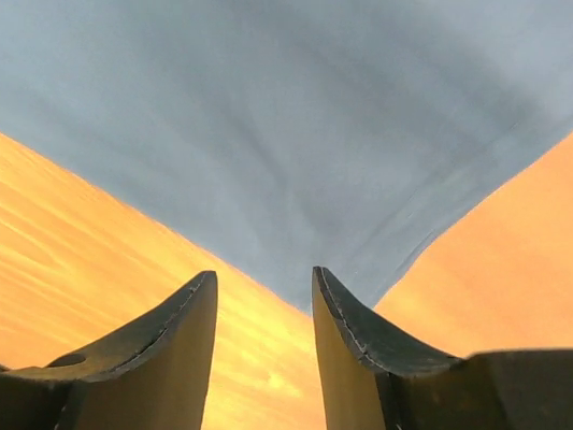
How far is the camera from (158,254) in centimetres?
22.6

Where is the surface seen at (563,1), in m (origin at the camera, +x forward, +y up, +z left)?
(0.155, 0.077, -0.100)

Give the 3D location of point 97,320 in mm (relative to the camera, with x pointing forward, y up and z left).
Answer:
(257, -65, 117)

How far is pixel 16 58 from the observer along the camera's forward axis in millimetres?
171

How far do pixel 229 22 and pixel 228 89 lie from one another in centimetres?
2.6

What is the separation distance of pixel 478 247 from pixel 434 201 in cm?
3.9

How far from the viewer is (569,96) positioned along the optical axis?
174 mm

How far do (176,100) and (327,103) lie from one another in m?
0.063

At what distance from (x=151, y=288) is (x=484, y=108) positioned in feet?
0.629

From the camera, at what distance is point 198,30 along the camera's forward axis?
16.4 cm

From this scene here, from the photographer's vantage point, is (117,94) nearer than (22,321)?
Yes

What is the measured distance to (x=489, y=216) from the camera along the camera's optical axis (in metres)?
0.208

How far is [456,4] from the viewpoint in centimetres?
15.7

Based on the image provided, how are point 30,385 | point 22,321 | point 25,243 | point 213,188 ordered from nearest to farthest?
point 30,385, point 213,188, point 25,243, point 22,321

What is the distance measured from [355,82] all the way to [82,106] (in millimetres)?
117

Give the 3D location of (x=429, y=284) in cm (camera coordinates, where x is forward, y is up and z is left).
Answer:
(23.3, -3.8, -7.8)

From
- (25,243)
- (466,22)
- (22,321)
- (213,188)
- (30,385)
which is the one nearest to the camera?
(30,385)

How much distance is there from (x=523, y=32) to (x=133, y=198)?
7.11 inches

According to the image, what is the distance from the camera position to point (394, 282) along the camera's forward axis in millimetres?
232

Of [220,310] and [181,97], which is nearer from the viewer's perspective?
[181,97]

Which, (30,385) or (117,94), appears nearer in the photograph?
(30,385)

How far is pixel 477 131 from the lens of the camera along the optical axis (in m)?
0.183

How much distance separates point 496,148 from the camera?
0.187 metres
